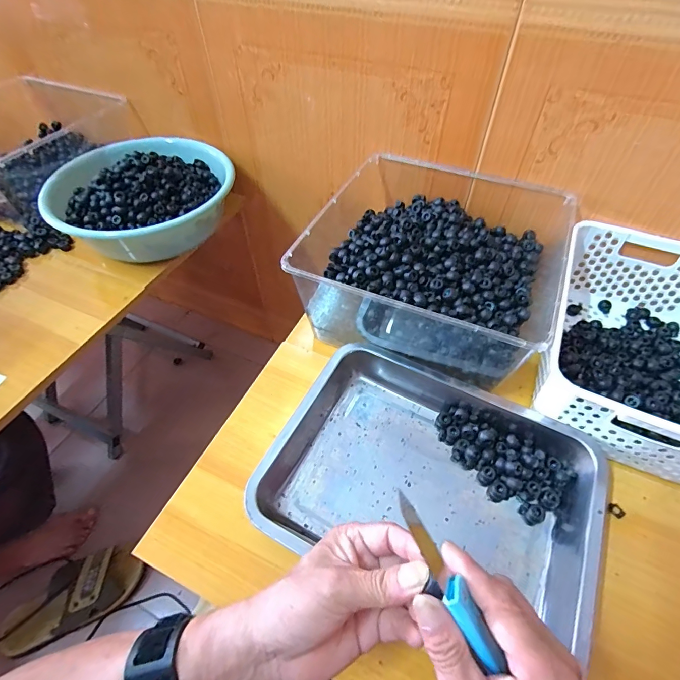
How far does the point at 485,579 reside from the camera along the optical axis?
23.6cm

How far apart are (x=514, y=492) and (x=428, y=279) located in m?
0.261

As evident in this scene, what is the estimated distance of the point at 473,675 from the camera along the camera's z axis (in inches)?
8.56

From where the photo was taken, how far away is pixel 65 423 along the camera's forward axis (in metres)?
0.936

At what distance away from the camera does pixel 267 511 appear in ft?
1.291

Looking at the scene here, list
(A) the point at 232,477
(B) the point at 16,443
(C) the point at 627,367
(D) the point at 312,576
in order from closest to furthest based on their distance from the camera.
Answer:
(D) the point at 312,576 < (A) the point at 232,477 < (C) the point at 627,367 < (B) the point at 16,443

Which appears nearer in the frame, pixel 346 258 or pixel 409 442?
pixel 409 442

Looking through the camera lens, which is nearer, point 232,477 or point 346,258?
point 232,477

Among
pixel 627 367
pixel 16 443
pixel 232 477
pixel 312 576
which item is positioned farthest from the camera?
pixel 16 443

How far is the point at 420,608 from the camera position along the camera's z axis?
232mm

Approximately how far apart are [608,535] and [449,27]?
1.927ft

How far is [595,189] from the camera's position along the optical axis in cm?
50.6

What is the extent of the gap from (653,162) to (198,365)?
3.509 feet

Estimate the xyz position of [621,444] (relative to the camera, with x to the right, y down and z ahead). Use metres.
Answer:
(0.289, 0.107, 0.396)

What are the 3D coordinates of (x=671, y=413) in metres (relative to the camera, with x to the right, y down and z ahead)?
(0.379, 0.084, 0.441)

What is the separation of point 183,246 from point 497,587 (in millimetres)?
646

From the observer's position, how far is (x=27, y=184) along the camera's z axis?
75.9 cm

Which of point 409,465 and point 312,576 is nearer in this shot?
point 312,576

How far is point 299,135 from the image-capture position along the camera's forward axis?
64.6cm

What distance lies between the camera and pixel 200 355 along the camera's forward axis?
1.119 m

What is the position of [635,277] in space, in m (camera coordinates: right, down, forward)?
(0.421, -0.089, 0.549)

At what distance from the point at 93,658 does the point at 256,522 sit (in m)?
0.140

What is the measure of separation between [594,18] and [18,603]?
126.9cm
